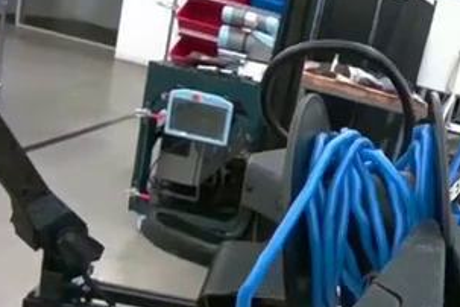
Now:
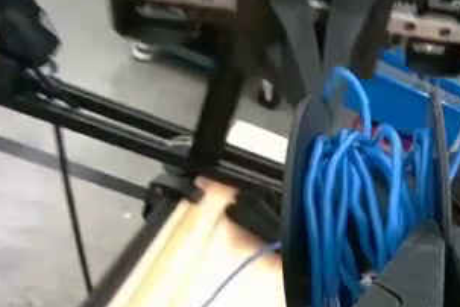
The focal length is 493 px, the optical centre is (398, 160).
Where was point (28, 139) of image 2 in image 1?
out of view
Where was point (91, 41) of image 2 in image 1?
[99, 222]
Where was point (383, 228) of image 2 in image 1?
moved
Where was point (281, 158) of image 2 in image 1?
out of view
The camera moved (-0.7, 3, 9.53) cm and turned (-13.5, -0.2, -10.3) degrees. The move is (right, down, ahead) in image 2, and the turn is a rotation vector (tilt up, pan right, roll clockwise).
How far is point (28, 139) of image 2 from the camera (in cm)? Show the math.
In image 1: out of view, so can't triangulate
Depth ≈ 164.2 cm
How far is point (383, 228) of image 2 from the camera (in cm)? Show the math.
In image 1: it moved, so can't triangulate
Depth ≈ 11.5 cm
